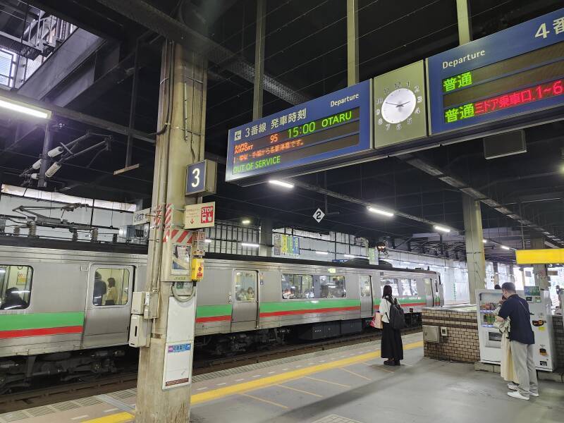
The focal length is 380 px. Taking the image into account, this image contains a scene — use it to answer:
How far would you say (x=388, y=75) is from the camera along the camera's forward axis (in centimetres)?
391

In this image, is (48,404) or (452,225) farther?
(452,225)

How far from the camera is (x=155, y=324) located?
4699 mm

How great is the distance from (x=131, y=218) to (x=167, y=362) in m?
14.6

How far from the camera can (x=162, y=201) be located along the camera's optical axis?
5.06 metres

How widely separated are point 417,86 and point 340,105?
0.86m

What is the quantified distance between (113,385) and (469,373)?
6.34 meters

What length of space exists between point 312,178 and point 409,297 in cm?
742

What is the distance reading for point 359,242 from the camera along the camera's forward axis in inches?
1216

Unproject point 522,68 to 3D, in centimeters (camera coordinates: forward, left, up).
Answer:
(315, -197, 118)

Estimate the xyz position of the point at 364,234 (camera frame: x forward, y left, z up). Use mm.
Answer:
(28984, -6270, -1734)

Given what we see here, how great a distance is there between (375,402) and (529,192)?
46.5ft

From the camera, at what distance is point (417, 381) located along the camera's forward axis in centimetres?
636

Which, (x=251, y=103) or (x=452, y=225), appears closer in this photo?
(x=251, y=103)

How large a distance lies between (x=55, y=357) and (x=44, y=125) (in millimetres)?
5451

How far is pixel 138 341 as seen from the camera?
4633 millimetres

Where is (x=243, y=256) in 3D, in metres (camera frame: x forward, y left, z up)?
(9.71, 0.97, -1.15)

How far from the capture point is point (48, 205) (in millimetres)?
15562

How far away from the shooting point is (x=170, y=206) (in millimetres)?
4977

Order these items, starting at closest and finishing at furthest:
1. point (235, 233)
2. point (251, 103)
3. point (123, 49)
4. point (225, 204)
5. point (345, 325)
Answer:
1. point (123, 49)
2. point (251, 103)
3. point (345, 325)
4. point (225, 204)
5. point (235, 233)

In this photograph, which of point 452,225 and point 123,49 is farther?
point 452,225

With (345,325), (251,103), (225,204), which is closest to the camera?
(251,103)

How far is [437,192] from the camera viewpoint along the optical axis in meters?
17.0
